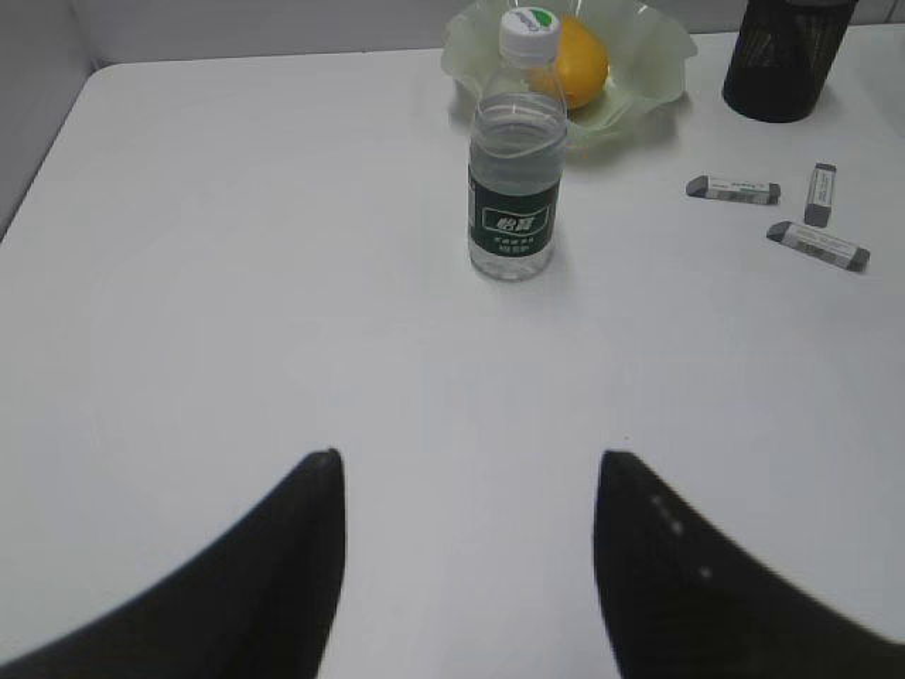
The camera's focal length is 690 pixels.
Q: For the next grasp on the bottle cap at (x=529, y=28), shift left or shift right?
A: From the hand's current position, the bottle cap at (x=529, y=28) is to the right.
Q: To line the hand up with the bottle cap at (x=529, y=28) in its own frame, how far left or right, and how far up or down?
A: The alignment correction needed for the bottle cap at (x=529, y=28) in the end effector's frame is 35 mm to the right and 83 mm up.
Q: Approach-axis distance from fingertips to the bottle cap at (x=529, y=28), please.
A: Depth-wise, along the approach, the bottle cap at (x=529, y=28) lies in front of the fingers by 293 mm.
